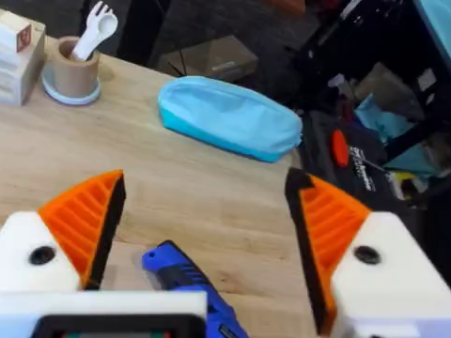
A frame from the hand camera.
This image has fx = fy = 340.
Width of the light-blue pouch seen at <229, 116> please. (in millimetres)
101 millimetres

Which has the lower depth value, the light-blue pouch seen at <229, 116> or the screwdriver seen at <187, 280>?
The screwdriver

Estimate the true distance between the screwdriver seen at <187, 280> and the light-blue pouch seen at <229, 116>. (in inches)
10.1 inches

